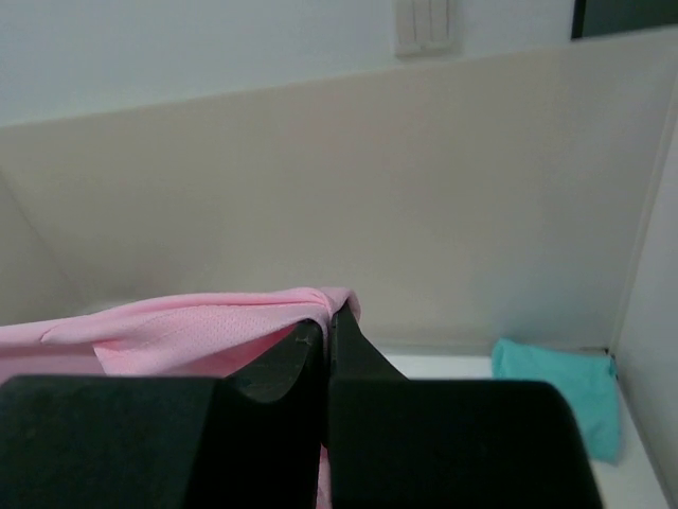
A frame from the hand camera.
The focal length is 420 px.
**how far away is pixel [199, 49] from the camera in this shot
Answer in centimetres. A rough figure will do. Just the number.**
63

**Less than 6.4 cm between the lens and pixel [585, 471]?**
Yep.

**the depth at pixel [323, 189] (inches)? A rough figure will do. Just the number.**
28

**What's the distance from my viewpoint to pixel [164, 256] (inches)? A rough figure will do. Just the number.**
34

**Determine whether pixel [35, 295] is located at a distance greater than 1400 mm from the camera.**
Nope.

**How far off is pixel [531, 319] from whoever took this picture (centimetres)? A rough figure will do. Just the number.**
79

